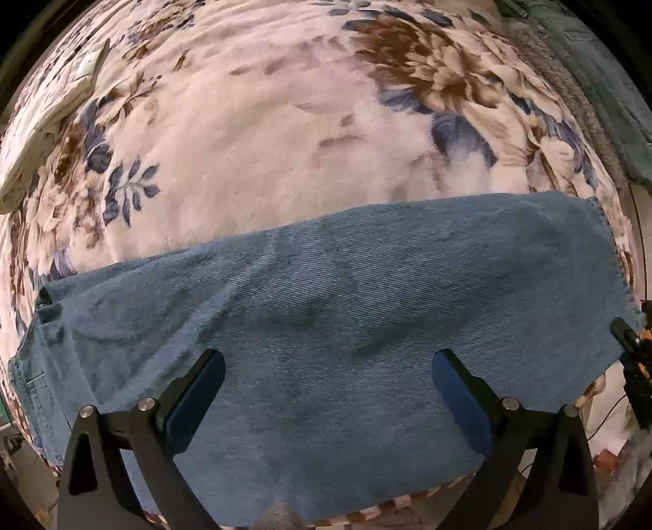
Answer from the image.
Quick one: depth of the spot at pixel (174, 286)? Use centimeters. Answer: 15.0
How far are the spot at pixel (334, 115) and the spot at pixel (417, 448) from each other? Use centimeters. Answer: 26.8
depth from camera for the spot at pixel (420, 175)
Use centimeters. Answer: 16.1
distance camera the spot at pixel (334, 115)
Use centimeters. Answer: 15.9
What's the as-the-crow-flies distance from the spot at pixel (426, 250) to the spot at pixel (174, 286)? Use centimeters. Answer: 17.1
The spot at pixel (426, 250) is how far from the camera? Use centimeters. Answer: 15.0
